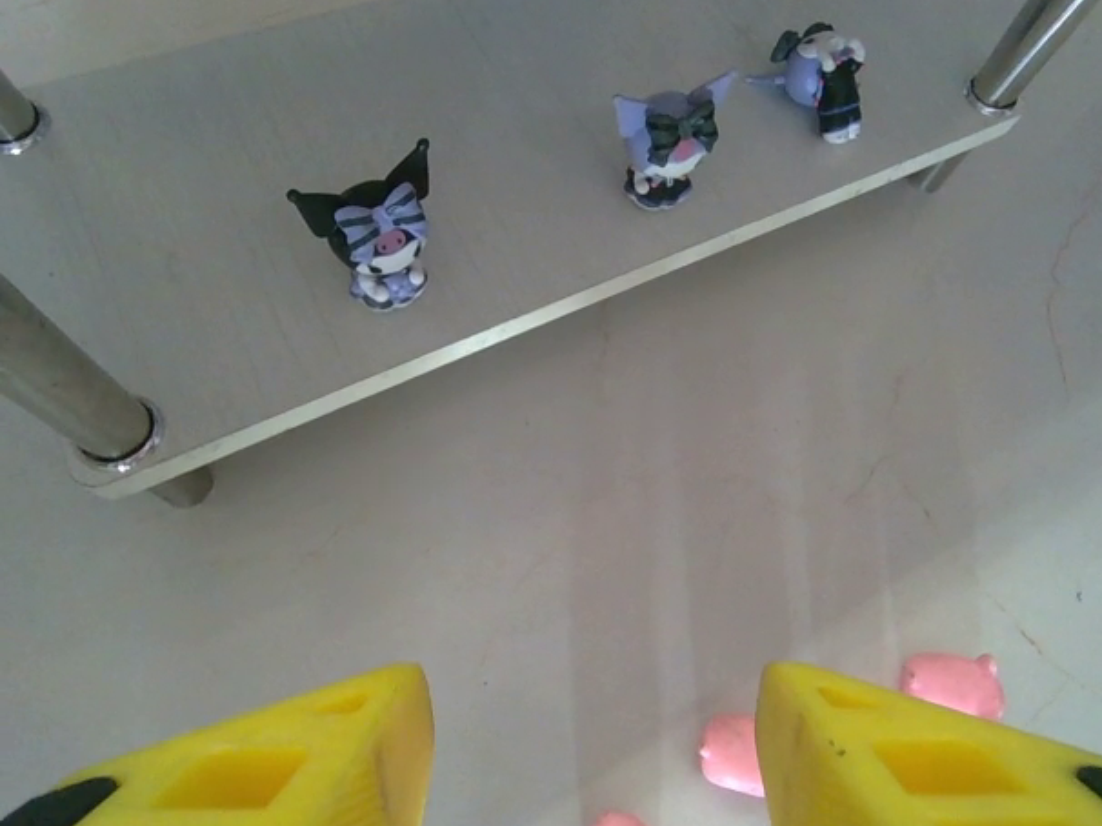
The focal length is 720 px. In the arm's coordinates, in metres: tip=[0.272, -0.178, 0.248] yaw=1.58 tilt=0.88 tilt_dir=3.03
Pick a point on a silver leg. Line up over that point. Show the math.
Silver leg: at (1044, 24)
Going straight down, the gripper lands at: (519, 739)
Gap right in the picture ≈ 0.244 m
Gap up in the picture ≈ 0.320 m
Picture right, in the arm's axes = (cos(yaw), sin(yaw)) = (cos(1.58), sin(1.58)) = (-0.009, 1.000)
Picture up, in the arm's axes = (-sin(yaw), cos(yaw)) = (-1.000, -0.009)
Move = gap right × picture right + gap up × picture up = 0.244 × (-0.009, 1.000) + 0.320 × (-1.000, -0.009) = (-0.322, 0.241) m
Target = tip + move = (0.272, -0.178) + (-0.322, 0.241) = (-0.050, 0.063) m
Distance to move = √((-0.322)² + 0.241²) = 0.402 m
Lined up already (within 0.02 m)? 0.402 ≥ 0.02, so no
